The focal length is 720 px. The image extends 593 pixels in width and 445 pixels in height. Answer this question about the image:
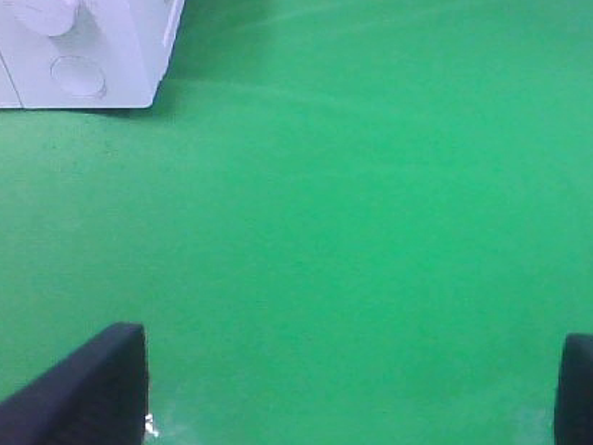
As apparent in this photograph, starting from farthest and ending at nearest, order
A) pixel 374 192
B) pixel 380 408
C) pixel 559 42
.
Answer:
1. pixel 559 42
2. pixel 374 192
3. pixel 380 408

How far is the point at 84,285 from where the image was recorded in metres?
0.44

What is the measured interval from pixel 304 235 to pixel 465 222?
0.10m

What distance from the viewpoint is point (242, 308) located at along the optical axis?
0.42 meters

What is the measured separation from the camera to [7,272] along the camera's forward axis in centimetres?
44.9

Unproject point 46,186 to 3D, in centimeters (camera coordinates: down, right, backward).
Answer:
(-2.4, -16.4, -49.4)

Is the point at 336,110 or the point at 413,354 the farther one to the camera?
the point at 336,110

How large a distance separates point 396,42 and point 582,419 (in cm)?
51.7

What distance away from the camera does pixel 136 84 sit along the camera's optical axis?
20.13 inches

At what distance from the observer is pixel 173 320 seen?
1.380 feet

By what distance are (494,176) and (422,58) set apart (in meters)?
0.14

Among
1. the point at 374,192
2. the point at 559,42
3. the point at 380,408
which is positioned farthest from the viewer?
the point at 559,42

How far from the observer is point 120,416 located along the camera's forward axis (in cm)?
10.7

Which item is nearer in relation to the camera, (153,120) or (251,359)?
(251,359)

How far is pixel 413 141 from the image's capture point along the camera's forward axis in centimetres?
51.1

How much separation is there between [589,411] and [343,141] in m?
0.42

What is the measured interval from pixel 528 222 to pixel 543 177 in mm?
45

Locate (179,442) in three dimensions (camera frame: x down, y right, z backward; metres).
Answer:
(0.110, -0.058, -0.374)

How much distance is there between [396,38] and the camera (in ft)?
1.96

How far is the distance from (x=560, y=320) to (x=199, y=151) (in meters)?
0.27

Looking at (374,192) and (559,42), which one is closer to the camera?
(374,192)

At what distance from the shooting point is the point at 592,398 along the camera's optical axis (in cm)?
10.6

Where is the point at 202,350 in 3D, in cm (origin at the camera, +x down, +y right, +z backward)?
(7.0, -5.1, -40.7)
